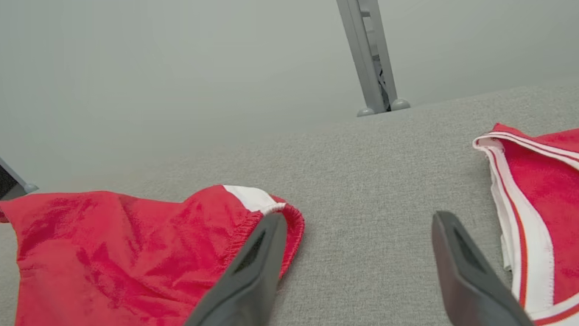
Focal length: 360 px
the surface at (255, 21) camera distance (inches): 27.0
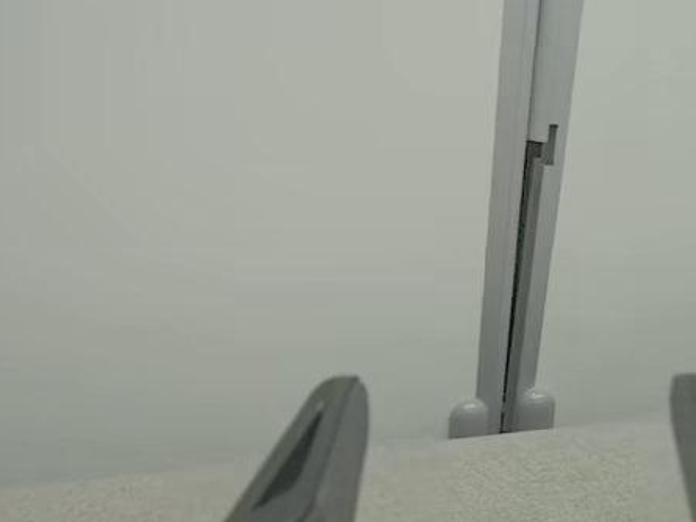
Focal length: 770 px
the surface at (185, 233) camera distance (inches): 24.7
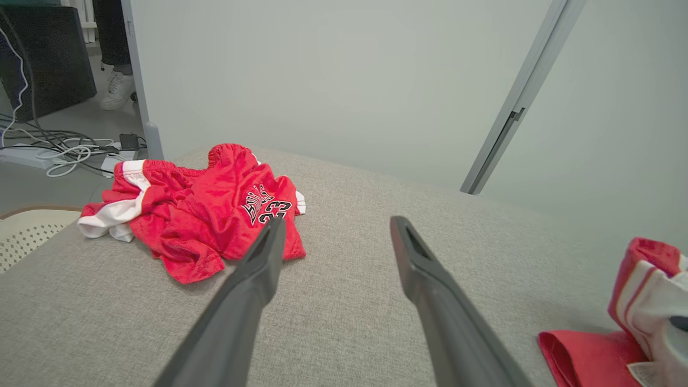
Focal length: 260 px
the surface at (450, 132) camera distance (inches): 27.4
